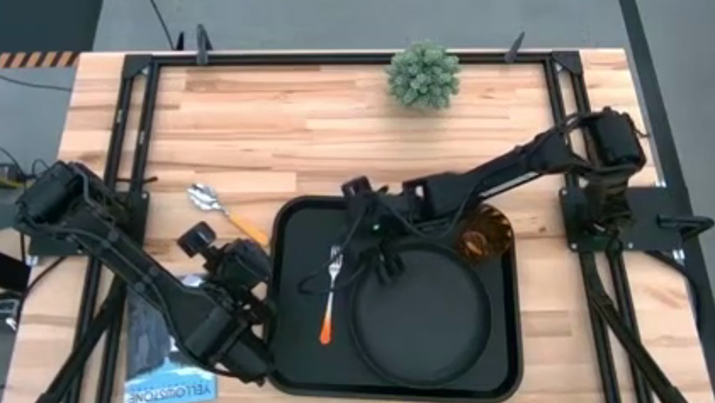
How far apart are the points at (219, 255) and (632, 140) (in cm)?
58.6
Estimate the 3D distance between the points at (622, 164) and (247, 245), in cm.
50.5
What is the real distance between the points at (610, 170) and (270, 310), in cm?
50.8
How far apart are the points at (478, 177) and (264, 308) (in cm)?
36.8
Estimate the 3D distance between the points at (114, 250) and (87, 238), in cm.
3.2
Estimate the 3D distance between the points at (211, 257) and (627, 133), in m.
0.594
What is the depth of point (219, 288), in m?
0.741
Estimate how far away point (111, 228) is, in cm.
62.3
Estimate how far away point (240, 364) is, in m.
0.691
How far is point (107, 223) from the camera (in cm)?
62.3
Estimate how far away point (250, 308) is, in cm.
80.7
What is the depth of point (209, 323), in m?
0.631
